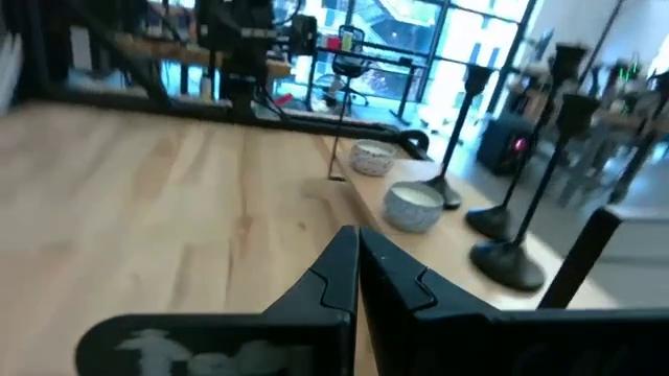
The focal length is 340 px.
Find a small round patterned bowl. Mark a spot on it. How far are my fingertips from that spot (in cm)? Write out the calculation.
Where the fingertips would meet: pixel (366, 246), depth: about 10.9 cm
Small round patterned bowl: pixel (372, 153), depth: about 46.9 cm
Ahead = object depth - fingertip depth = 46.9 - 10.9 = 36.0 cm
Right of the fingertips: about 4.4 cm
Down from the fingertips: about -6.7 cm
Distance = sqrt(ahead^2 + right^2 + down^2) = sqrt(36.0^2 + 4.4^2 + (-6.7)^2) = 36.9 cm
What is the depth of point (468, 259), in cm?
33.0
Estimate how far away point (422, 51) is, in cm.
403.2
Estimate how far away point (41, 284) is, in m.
0.268
